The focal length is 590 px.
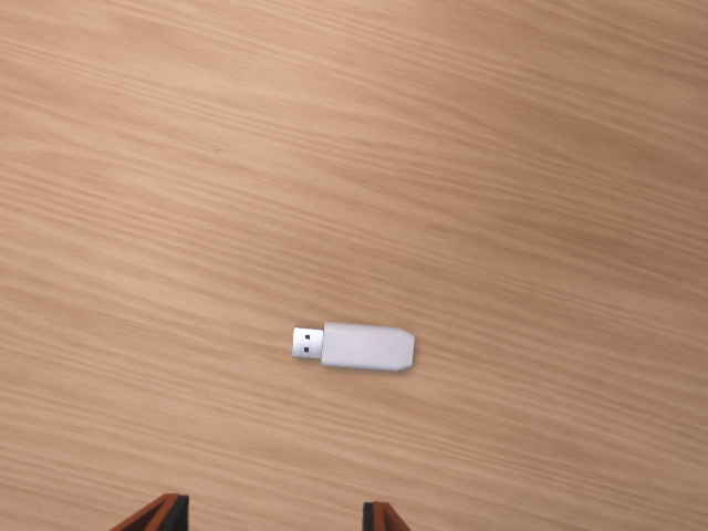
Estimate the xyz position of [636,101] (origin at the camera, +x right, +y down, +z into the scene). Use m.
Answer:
(0.112, -0.065, 0.234)

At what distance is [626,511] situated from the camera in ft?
0.828

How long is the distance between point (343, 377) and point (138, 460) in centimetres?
9.2

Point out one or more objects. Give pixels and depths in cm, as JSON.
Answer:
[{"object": "plug", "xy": [355, 345], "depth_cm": 23.3}]

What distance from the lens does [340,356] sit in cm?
23.3

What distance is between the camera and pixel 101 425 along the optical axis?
24.3 cm

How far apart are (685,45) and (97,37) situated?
0.229 metres

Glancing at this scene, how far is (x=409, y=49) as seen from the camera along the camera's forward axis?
0.229 m

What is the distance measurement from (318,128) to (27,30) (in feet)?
0.384

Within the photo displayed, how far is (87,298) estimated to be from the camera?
237mm

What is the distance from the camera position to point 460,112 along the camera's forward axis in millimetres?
233

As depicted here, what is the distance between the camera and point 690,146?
0.236m

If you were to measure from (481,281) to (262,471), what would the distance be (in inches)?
4.77

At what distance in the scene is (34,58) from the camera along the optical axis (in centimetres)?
22.7

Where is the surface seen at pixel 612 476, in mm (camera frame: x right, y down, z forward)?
(110, 90, 251)
